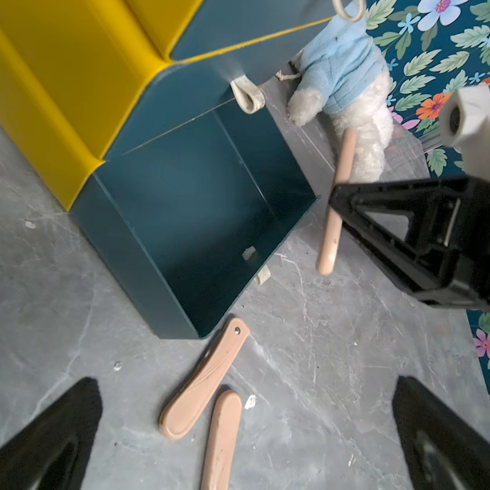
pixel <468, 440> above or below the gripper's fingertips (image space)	below
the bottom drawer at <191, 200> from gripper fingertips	21 centimetres
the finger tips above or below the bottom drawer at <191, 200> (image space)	below
